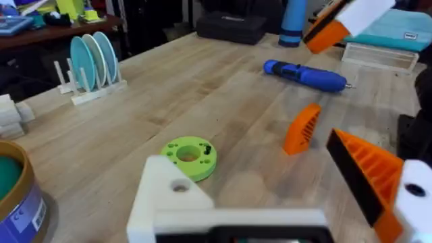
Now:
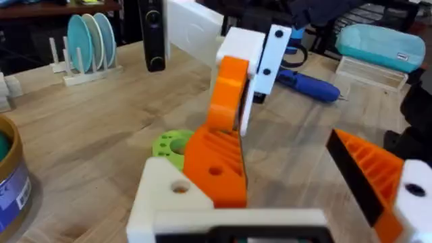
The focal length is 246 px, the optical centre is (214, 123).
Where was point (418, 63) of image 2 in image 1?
[427, 41]
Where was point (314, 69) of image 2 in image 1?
[319, 59]
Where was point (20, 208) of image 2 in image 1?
[37, 229]
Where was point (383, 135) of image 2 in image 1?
[397, 120]
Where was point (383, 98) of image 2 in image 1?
[394, 81]
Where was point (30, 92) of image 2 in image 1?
[41, 115]
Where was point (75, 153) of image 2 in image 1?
[87, 170]
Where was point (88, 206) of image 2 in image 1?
[101, 221]
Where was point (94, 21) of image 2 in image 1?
[93, 41]
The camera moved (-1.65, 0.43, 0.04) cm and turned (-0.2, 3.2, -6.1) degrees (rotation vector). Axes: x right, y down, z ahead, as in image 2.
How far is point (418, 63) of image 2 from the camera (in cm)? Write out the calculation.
Match in image 1: (427, 41)
Lens distortion: small
With the camera's turn undone = (427, 41) rotated by (0.2, -3.2, 6.1) degrees = (411, 65)
Disparity in x = 411 - 418 = -7 px, too small to triangulate
Depth ~ 67.9 cm
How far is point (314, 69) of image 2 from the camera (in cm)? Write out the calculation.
Match in image 1: (319, 59)
Lens distortion: small
With the camera's turn undone = (319, 59) rotated by (0.2, -3.2, 6.1) degrees = (309, 70)
Disparity in x = 309 - 314 = -5 px, too small to triangulate
Depth ~ 79.9 cm
